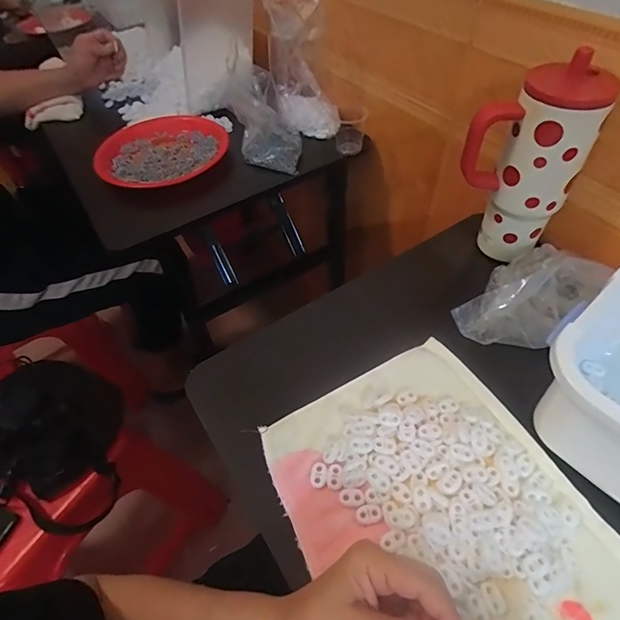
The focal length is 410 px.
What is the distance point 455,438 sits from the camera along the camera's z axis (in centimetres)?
38.6

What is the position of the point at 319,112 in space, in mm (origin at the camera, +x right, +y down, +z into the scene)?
(19, -385, 807)

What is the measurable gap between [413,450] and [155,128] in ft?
2.674

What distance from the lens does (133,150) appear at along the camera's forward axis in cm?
80.5

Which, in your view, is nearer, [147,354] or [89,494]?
[89,494]

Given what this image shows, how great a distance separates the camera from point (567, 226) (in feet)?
1.766

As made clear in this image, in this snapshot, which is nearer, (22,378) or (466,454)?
(466,454)

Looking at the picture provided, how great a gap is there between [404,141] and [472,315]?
43.0 centimetres

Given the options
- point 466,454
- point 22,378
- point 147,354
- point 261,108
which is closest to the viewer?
point 466,454

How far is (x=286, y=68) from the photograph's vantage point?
0.769m

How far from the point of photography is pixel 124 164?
2.563 ft

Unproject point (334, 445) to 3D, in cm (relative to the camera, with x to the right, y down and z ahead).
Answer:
(2.3, 12.9, 39.2)

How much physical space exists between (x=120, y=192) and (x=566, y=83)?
0.658m

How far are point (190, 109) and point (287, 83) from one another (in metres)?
0.221

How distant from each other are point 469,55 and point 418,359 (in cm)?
42.1

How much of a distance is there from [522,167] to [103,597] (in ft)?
1.897

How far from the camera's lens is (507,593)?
0.317m

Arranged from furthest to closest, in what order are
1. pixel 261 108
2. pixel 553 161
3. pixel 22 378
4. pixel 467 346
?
pixel 22 378 → pixel 261 108 → pixel 467 346 → pixel 553 161

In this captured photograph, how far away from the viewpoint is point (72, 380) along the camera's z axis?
0.742m

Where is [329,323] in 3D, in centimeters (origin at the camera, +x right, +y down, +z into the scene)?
(2.6, 1.8, 54.5)

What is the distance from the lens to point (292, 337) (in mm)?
532

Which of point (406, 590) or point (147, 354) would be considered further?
point (147, 354)

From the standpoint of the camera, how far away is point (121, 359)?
125.8cm
